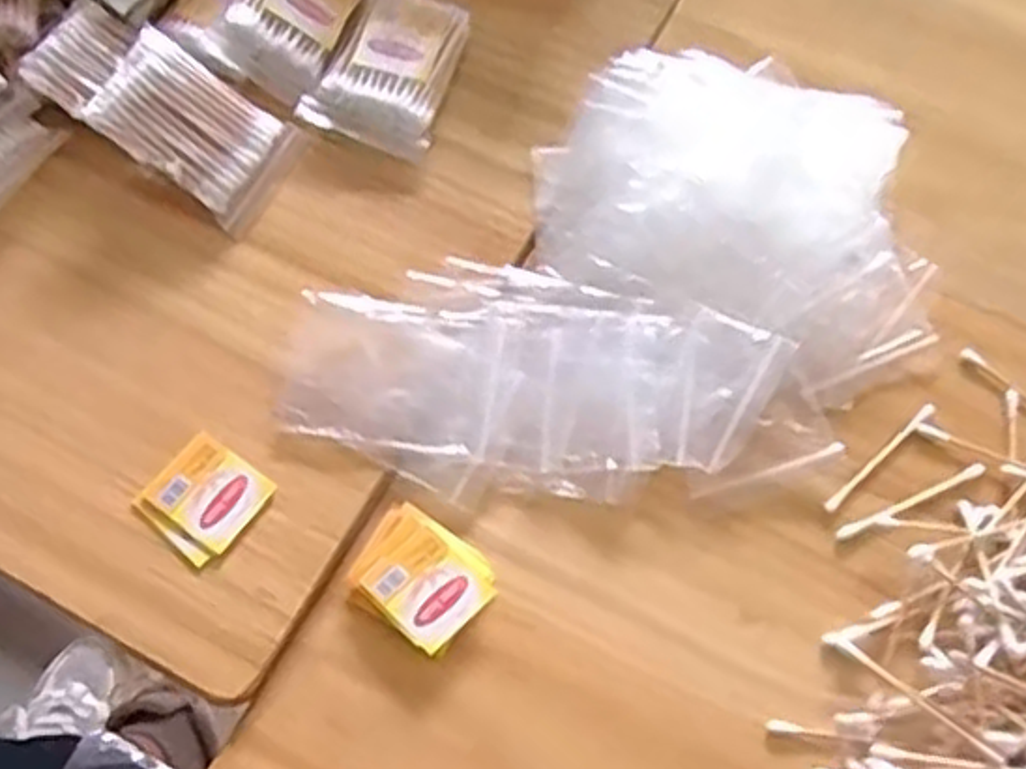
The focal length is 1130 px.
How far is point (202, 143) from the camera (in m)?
0.537
